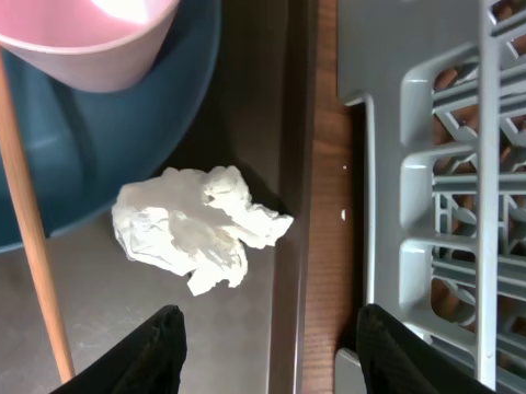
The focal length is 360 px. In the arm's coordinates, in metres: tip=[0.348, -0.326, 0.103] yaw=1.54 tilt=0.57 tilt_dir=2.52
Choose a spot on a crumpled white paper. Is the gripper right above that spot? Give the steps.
Crumpled white paper: at (197, 229)
Going straight down, the gripper lands at: (211, 270)
Error right in the image ≈ -0.009 m
Error up in the image ≈ 0.021 m
Image right, in the arm's axes = (cos(yaw), sin(yaw)) = (cos(1.54), sin(1.54)) = (0.031, 1.000)
Image up, in the arm's axes = (-sin(yaw), cos(yaw)) = (-1.000, 0.031)
Move = error right × image right + error up × image up = -0.009 × (0.031, 1.000) + 0.021 × (-1.000, 0.031) = (-0.021, -0.008) m
New position = tip + move = (0.348, -0.326) + (-0.021, -0.008) = (0.327, -0.334) m
Length of the move = √((-0.021)² + (-0.008)²) = 0.022 m
Lined up (within 0.02 m)? 0.022 ≥ 0.02, so no
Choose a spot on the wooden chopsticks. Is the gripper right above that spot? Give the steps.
Wooden chopsticks: at (22, 219)
Going straight down, the gripper lands at: (211, 270)
Error right in the image ≈ -0.071 m
Error up in the image ≈ 0.026 m
Image right, in the arm's axes = (cos(yaw), sin(yaw)) = (cos(1.54), sin(1.54)) = (0.031, 1.000)
Image up, in the arm's axes = (-sin(yaw), cos(yaw)) = (-1.000, 0.031)
Move = error right × image right + error up × image up = -0.071 × (0.031, 1.000) + 0.026 × (-1.000, 0.031) = (-0.028, -0.070) m
New position = tip + move = (0.348, -0.326) + (-0.028, -0.070) = (0.320, -0.396) m
Length of the move = √((-0.028)² + (-0.070)²) = 0.075 m
Lined up (within 0.02 m)? 0.075 ≥ 0.02, so no
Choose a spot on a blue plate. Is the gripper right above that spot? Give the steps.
Blue plate: at (134, 153)
Going straight down, the gripper lands at: (211, 270)
Error right in the image ≈ -0.035 m
Error up in the image ≈ 0.054 m
Image right, in the arm's axes = (cos(yaw), sin(yaw)) = (cos(1.54), sin(1.54)) = (0.031, 1.000)
Image up, in the arm's axes = (-sin(yaw), cos(yaw)) = (-1.000, 0.031)
Move = error right × image right + error up × image up = -0.035 × (0.031, 1.000) + 0.054 × (-1.000, 0.031) = (-0.055, -0.033) m
New position = tip + move = (0.348, -0.326) + (-0.055, -0.033) = (0.293, -0.359) m
Length of the move = √((-0.055)² + (-0.033)²) = 0.064 m
Lined up (within 0.02 m)? 0.064 ≥ 0.02, so no
